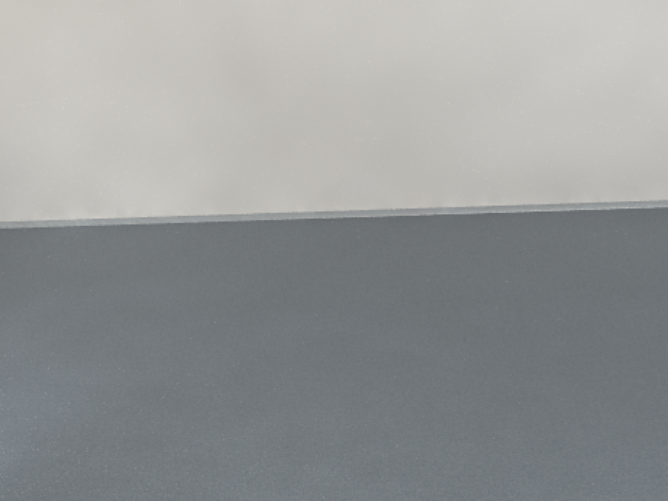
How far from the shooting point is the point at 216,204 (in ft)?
23.6

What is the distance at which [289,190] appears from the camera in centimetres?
714

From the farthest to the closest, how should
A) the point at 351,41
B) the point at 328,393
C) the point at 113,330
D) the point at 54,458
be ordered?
the point at 351,41
the point at 113,330
the point at 328,393
the point at 54,458

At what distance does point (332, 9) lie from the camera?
677cm

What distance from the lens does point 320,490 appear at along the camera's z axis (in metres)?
4.55

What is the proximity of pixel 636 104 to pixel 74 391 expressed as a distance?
3.44 meters

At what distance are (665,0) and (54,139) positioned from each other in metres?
3.36

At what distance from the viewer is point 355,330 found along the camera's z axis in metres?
5.77

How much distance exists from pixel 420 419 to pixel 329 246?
1911 mm

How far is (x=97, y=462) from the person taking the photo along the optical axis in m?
4.78

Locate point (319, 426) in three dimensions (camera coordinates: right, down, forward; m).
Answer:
(-0.06, 0.68, 4.97)

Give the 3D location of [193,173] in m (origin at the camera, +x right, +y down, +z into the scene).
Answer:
(-0.78, -0.43, 7.11)

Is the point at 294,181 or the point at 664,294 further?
the point at 294,181

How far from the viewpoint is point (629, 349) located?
5500 mm

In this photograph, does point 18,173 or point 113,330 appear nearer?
point 113,330

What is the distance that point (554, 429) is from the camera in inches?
193

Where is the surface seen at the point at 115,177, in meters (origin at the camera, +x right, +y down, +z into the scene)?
(-1.22, -0.41, 7.13)

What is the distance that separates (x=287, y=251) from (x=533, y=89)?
5.21ft

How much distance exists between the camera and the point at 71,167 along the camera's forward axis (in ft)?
23.3

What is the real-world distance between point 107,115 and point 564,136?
2.49 meters

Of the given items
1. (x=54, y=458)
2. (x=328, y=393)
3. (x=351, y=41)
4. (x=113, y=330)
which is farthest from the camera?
(x=351, y=41)

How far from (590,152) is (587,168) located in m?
0.09

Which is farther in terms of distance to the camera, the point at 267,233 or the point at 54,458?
the point at 267,233
